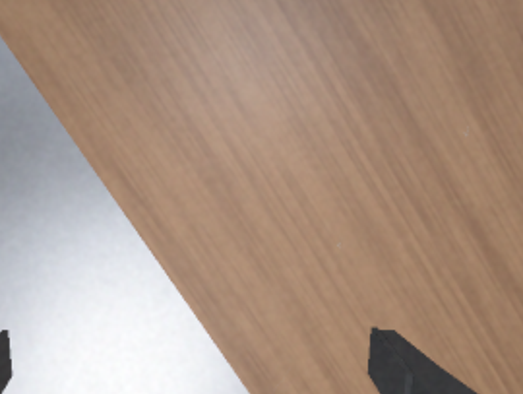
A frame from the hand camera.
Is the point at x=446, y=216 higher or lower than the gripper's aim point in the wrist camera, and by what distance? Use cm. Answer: Up 0.6 centimetres.
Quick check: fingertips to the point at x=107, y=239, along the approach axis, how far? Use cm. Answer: ~8.7 centimetres.
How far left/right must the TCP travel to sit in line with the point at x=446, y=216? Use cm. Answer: Right 9.2 centimetres.
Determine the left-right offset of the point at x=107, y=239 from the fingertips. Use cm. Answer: Left 3.0 centimetres.
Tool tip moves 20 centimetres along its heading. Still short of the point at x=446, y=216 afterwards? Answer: No.
